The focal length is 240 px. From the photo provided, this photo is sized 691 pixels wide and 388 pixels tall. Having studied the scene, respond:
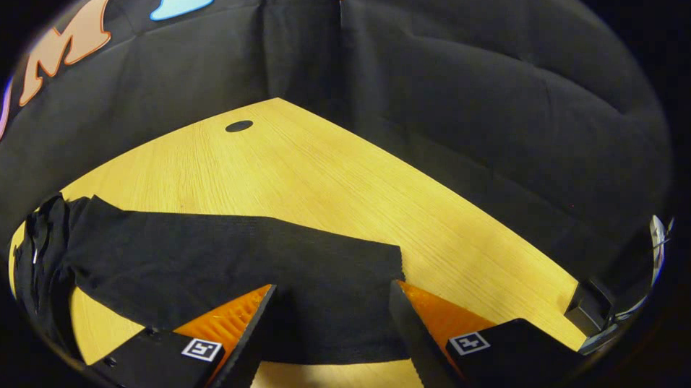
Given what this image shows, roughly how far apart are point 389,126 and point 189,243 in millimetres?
673

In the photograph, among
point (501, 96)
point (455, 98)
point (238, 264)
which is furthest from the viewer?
point (455, 98)

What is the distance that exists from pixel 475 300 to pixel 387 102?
67.0 centimetres

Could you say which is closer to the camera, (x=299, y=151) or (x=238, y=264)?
(x=238, y=264)

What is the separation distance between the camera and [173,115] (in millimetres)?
443

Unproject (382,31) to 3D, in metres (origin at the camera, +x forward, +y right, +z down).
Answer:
(0.532, 0.117, -0.534)

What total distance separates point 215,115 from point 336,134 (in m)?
0.381

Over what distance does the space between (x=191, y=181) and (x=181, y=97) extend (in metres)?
0.375

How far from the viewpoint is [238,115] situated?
45.5cm

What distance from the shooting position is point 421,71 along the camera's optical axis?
0.546 m

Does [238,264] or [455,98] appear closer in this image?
[238,264]

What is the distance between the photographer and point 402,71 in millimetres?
580

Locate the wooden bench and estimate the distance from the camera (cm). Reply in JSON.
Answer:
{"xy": [331, 171], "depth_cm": 26.2}

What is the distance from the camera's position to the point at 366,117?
0.758 meters

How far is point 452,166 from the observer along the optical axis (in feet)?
2.077

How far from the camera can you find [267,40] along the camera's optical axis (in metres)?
0.481

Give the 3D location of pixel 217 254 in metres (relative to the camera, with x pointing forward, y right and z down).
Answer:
(0.166, -0.102, 0.054)

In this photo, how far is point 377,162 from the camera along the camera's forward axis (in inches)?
11.03
